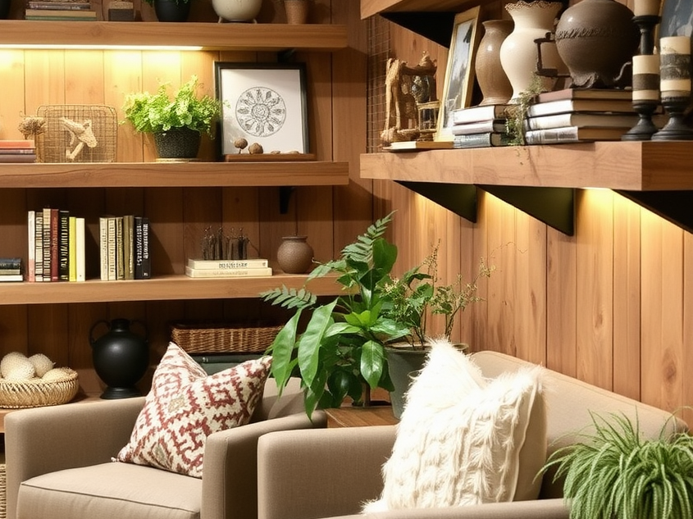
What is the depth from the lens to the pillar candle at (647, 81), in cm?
224.4
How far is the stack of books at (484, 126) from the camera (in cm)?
299.2
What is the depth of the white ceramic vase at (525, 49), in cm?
290.8
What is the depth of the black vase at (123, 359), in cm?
464.8
